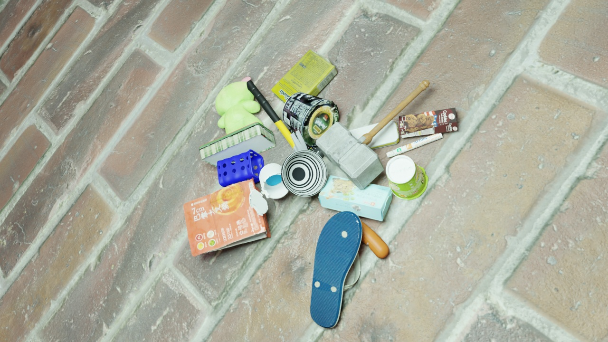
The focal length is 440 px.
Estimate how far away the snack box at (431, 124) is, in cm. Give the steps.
Opposite edges: (398, 127), (457, 119)
Physical size ≈ 15.3 cm
Size in the image = sqrt((457 - 398)^2 + (127 - 119)^2) = 60 px
Distance = focal length * physical size / size in the image = 440 * 15.3 / 60 = 112.2 cm
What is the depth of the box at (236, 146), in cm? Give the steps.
Opposite edges: (201, 158), (272, 132)
Physical size ≈ 22.3 cm
Size in the image = sqrt((272 - 201)^2 + (158 - 132)^2) = 76 px
Distance = focal length * physical size / size in the image = 440 * 22.3 / 76 = 129.1 cm
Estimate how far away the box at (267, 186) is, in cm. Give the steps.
Opposite edges: (249, 198), (281, 169)
Physical size ≈ 11.9 cm
Size in the image = sqrt((281 - 249)^2 + (198 - 169)^2) = 43 px
Distance = focal length * physical size / size in the image = 440 * 11.9 / 43 = 121.8 cm
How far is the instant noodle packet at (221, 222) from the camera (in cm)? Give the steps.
Opposite edges: (187, 235), (265, 215)
Physical size ≈ 22.3 cm
Size in the image = sqrt((265 - 187)^2 + (235 - 215)^2) = 81 px
Distance = focal length * physical size / size in the image = 440 * 22.3 / 81 = 121.1 cm
